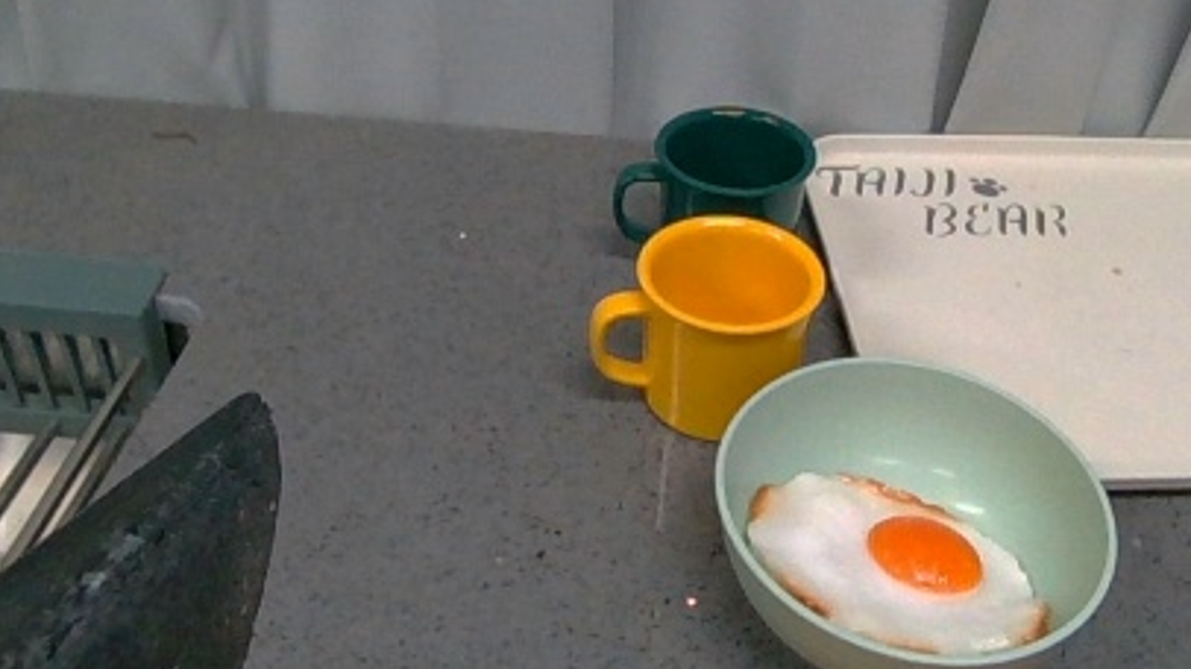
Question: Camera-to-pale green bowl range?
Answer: 17 in

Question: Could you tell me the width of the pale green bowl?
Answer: 5 in

